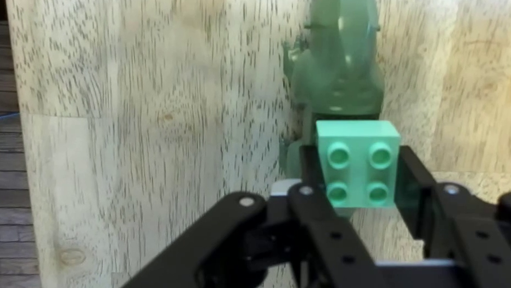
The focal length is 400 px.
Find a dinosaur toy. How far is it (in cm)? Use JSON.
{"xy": [344, 43], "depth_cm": 16.9}
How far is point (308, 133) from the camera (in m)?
0.185
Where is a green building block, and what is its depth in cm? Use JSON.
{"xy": [358, 165], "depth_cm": 15.9}
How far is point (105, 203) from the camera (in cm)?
23.5
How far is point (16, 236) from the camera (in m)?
1.241
